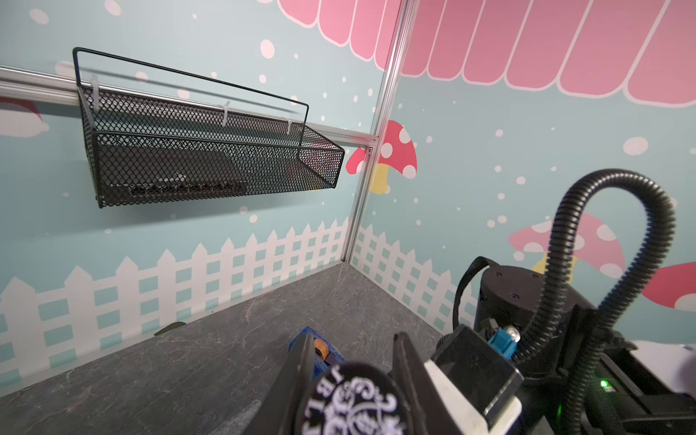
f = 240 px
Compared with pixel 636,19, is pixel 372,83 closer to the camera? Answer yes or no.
no
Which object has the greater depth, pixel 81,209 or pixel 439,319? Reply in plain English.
Between pixel 81,209 and pixel 439,319, the more distant from the lens is pixel 439,319.
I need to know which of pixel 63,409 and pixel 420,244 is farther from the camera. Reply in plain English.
Comparing pixel 63,409 with pixel 420,244, the object at greater depth is pixel 420,244.
